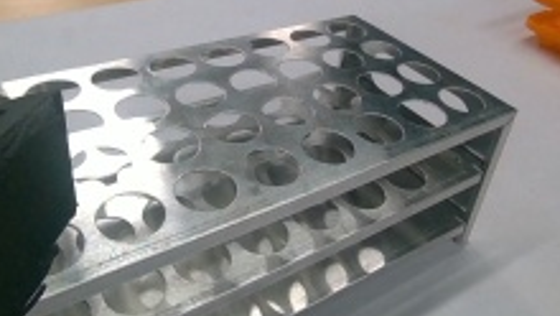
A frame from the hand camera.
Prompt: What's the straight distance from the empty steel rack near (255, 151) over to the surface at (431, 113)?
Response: 8.2 centimetres.

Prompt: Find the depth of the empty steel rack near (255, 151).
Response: 18.1 centimetres.

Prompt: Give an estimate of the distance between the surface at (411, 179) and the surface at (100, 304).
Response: 11.9 centimetres.

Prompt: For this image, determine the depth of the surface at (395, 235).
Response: 22.6 centimetres.

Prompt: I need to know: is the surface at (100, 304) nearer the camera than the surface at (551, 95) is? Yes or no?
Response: Yes.

